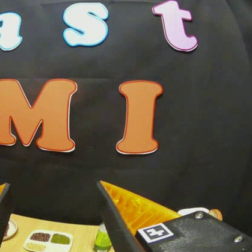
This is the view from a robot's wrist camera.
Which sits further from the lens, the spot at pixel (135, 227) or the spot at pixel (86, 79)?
spot at pixel (86, 79)
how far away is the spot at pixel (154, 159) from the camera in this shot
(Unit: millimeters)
760
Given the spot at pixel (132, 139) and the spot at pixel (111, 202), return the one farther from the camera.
spot at pixel (132, 139)
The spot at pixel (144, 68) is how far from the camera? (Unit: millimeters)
733
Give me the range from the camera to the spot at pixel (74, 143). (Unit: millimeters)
718
